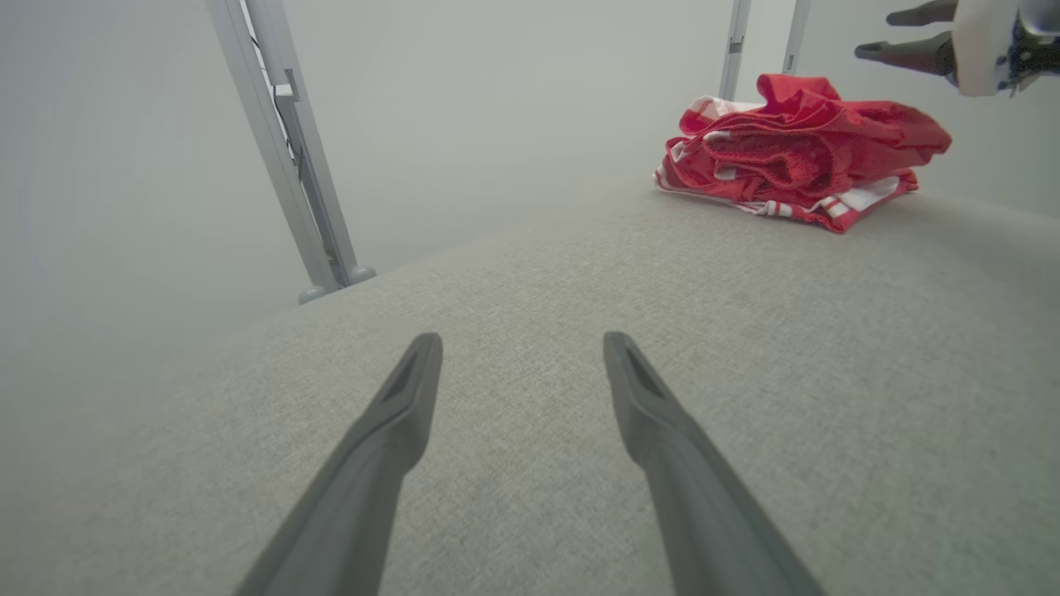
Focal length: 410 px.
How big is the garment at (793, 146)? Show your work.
Actual size: about 22.6 cm
Edges: (682, 118), (916, 179)
Apparent size = sqrt((916 - 682)^2 + (179 - 118)^2) = 242 px
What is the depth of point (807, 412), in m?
0.154
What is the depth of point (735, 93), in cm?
100.0
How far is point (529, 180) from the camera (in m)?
0.741
